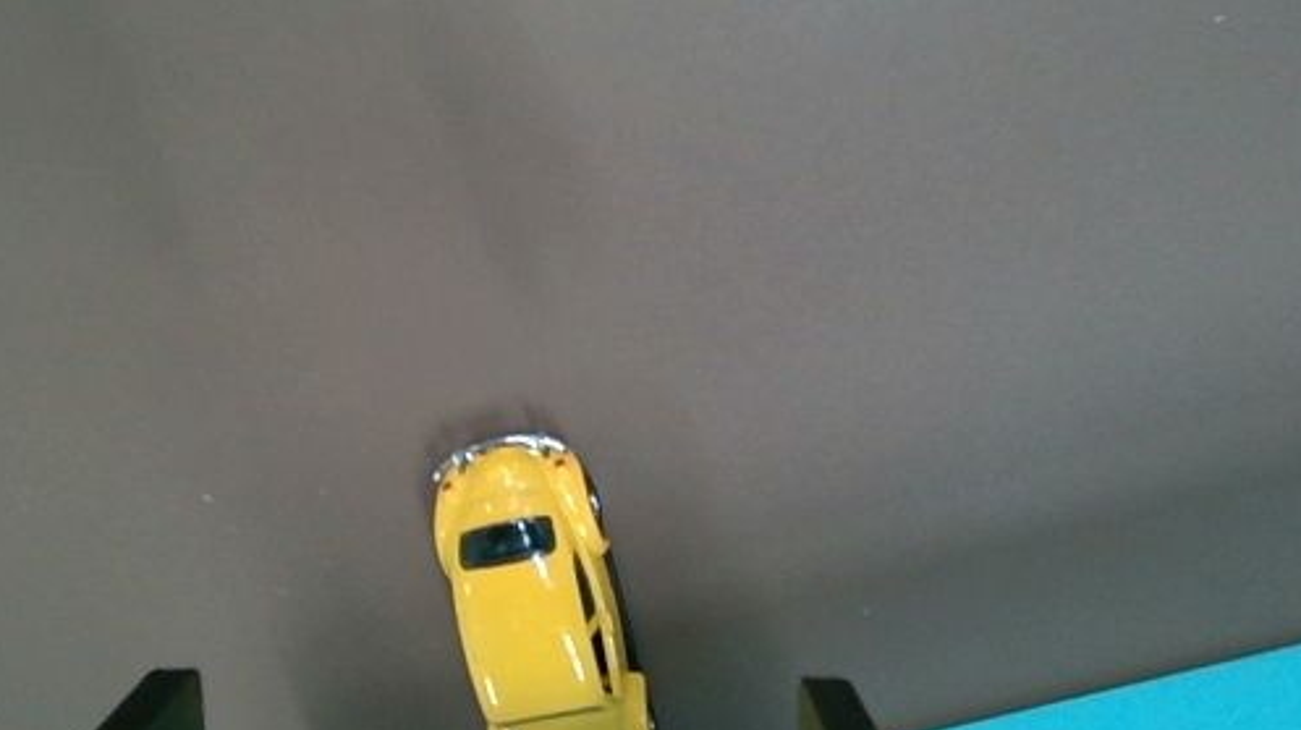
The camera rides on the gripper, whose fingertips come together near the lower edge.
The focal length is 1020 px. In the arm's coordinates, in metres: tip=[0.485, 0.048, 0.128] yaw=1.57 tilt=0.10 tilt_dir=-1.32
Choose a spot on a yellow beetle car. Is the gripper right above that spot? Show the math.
Yellow beetle car: pixel (522, 537)
Going straight down, the gripper lands at: (574, 491)
Offset right in the picture ≈ -0.012 m
Offset up in the picture ≈ -0.008 m
Picture right, in the arm's axes = (cos(yaw), sin(yaw)) = (cos(1.57), sin(1.57)) = (0.001, 1.000)
Picture up, in the arm's axes = (-sin(yaw), cos(yaw)) = (-1.000, 0.001)
Move = offset right × picture right + offset up × picture up = -0.012 × (0.001, 1.000) + (-0.008) × (-1.000, 0.001) = (0.008, -0.012) m
Target = tip + move = (0.485, 0.048) + (0.008, -0.012) = (0.493, 0.036) m
Distance to move = √(0.008² + (-0.012)²) = 0.014 m
Lined up (within 0.02 m)? 0.014 < 0.02, so yes
